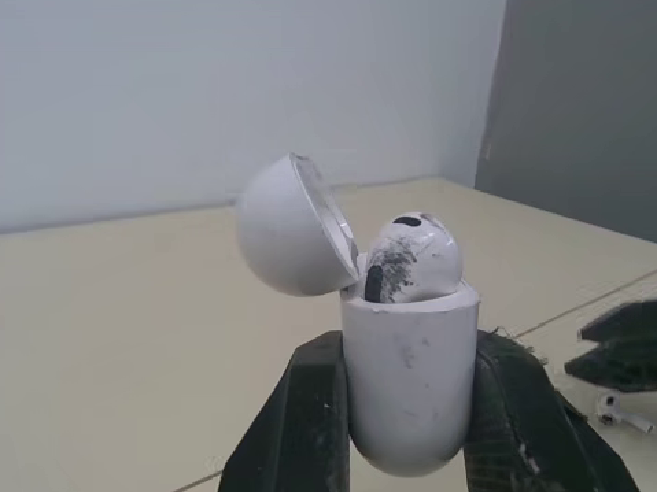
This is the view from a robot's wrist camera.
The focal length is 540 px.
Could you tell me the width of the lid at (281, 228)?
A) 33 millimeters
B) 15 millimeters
B
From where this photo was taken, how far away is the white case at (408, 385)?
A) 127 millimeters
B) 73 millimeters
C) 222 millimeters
B
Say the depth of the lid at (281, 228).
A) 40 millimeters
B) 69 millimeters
B
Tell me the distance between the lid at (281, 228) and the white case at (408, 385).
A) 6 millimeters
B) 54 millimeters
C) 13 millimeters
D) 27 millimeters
D
